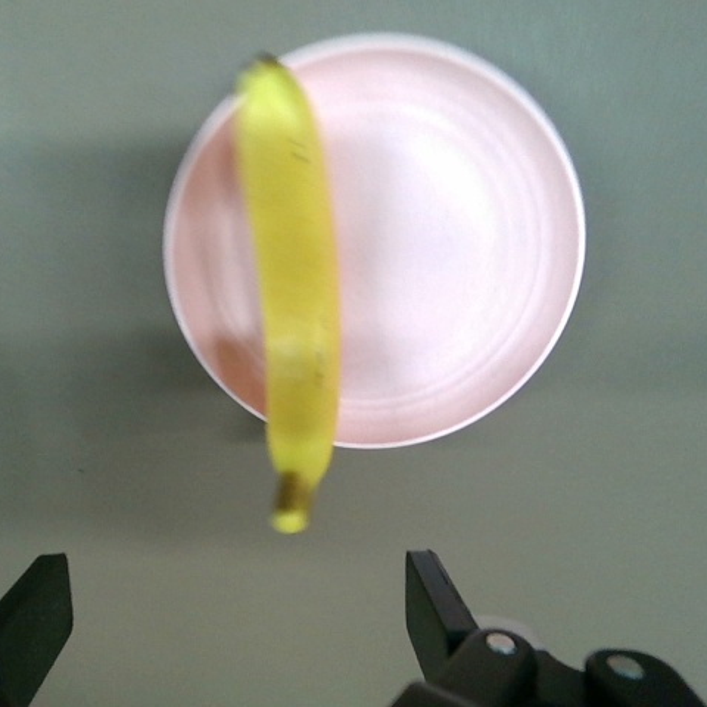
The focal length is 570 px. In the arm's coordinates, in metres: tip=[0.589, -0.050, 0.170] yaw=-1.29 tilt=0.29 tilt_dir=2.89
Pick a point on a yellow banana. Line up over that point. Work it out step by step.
Yellow banana: pixel (280, 158)
Where the gripper would land: (289, 384)
Gap right in the image ≈ -0.005 m
Gap up in the image ≈ 0.106 m
Image right, in the arm's axes = (cos(yaw), sin(yaw)) = (cos(-1.29), sin(-1.29)) = (0.277, -0.961)
Image up, in the arm's axes = (-sin(yaw), cos(yaw)) = (0.961, 0.277)
Move = gap right × image right + gap up × image up = -0.005 × (0.277, -0.961) + 0.106 × (0.961, 0.277) = (0.100, 0.034) m
Goal = tip + move = (0.589, -0.050) + (0.100, 0.034) = (0.689, -0.016) m
Distance to move = √(0.100² + 0.034²) = 0.106 m
Lined up already (within 0.02 m)? 0.106 ≥ 0.02, so no
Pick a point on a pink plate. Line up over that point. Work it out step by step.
Pink plate: pixel (457, 192)
Where the gripper would land: (289, 384)
Gap right in the image ≈ 0.078 m
Gap up in the image ≈ 0.089 m
Image right, in the arm's axes = (cos(yaw), sin(yaw)) = (cos(-1.29), sin(-1.29)) = (0.277, -0.961)
Image up, in the arm's axes = (-sin(yaw), cos(yaw)) = (0.961, 0.277)
Move = gap right × image right + gap up × image up = 0.078 × (0.277, -0.961) + 0.089 × (0.961, 0.277) = (0.107, -0.050) m
Goal = tip + move = (0.589, -0.050) + (0.107, -0.050) = (0.696, -0.100) m
Distance to move = √(0.107² + (-0.050)²) = 0.118 m
Lined up already (within 0.02 m)? 0.118 ≥ 0.02, so no
